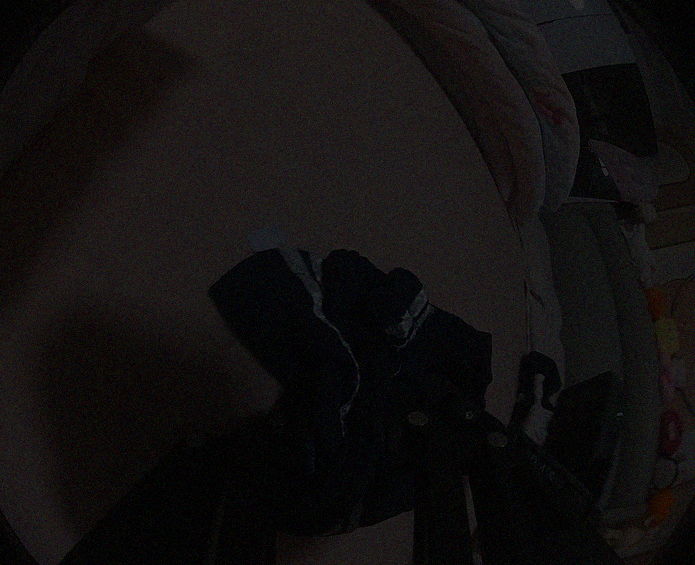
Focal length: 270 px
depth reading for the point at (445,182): 262 mm.
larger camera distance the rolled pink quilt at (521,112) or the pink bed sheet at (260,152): The rolled pink quilt.
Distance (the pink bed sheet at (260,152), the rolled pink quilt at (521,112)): 603 mm.
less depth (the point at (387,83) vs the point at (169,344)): The point at (169,344).
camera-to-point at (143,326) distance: 63 mm.
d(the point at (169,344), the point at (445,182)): 291 mm.
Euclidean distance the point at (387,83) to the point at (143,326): 306 mm.
